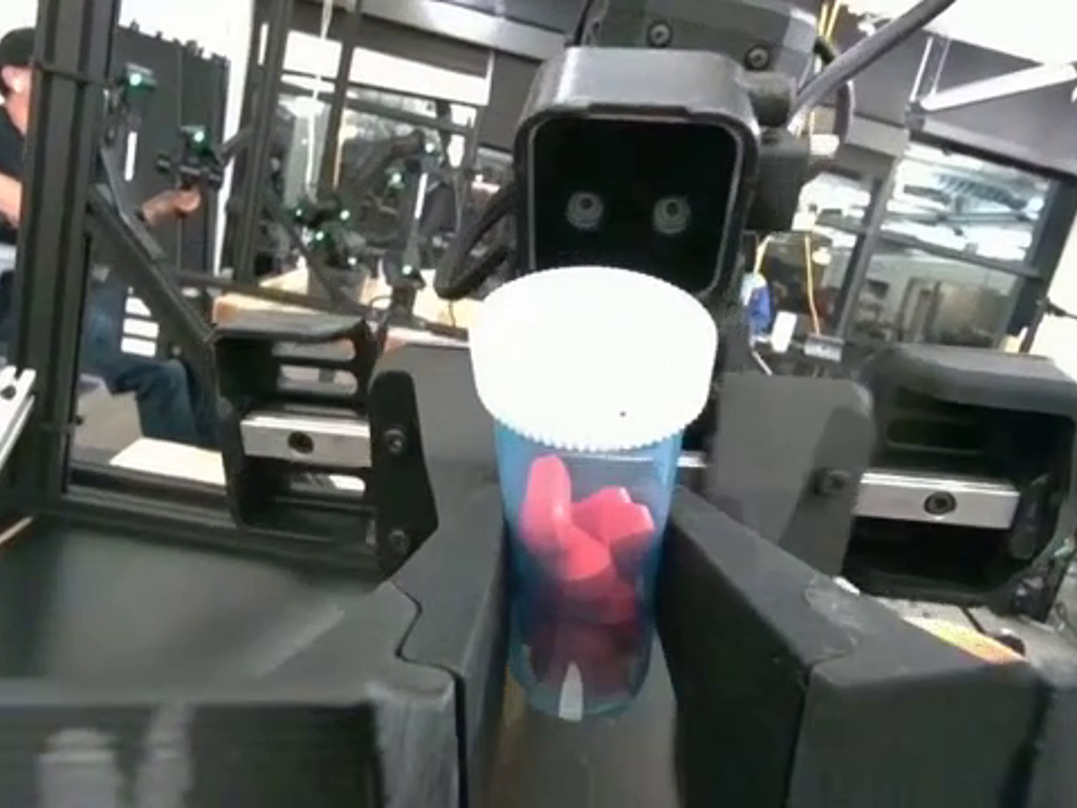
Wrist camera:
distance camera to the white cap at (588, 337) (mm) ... 76
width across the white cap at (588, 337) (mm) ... 25
